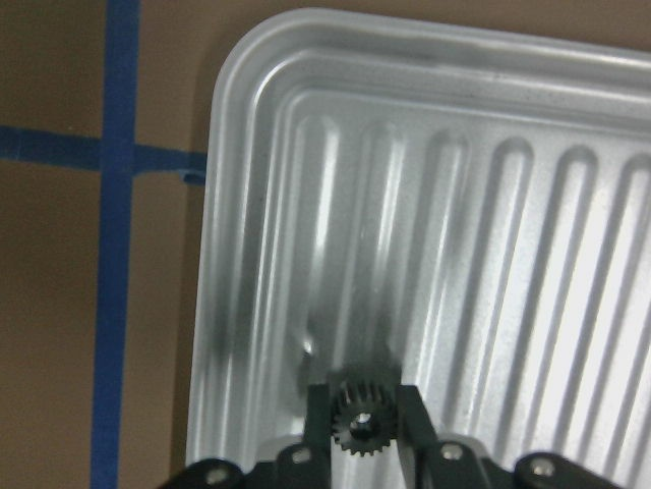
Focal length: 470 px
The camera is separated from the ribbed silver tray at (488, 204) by 6 in.
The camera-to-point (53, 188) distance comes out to 6 in.
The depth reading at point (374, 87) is 6 in.
